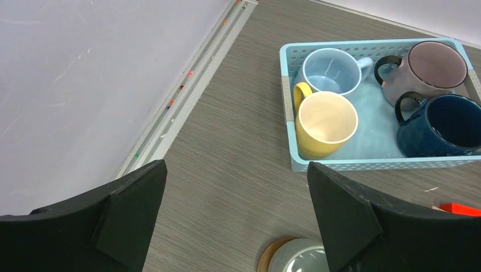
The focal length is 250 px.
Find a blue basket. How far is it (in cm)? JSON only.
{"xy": [356, 154], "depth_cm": 41.4}
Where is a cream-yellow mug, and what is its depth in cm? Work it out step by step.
Position in the image: (326, 113)
Edge pixels: (324, 91), (328, 155)
Size in pixels = √((328 - 324)² + (155 - 91)²) = 64 px
Actual size ≈ 9.0 cm
Distance from the camera = focal length × actual size / size in pixels = 250 × 9.0 / 64 = 35.2 cm
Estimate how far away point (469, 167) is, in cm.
40.3
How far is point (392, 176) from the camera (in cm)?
40.2
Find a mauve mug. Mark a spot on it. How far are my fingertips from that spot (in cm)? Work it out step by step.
Where the fingertips would meet: pixel (235, 166), depth ≈ 14.9 cm
Mauve mug: pixel (430, 73), depth ≈ 37.3 cm
Ahead = object depth - fingertip depth = 37.3 - 14.9 = 22.4 cm
Right of the fingertips ≈ 29.5 cm
Down from the fingertips ≈ -11.6 cm
Distance = √(ahead² + right² + down²) = √(22.4² + 29.5² + (-11.6)²) = 38.8 cm
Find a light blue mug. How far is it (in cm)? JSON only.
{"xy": [333, 73], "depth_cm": 42.5}
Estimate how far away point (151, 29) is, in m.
0.40
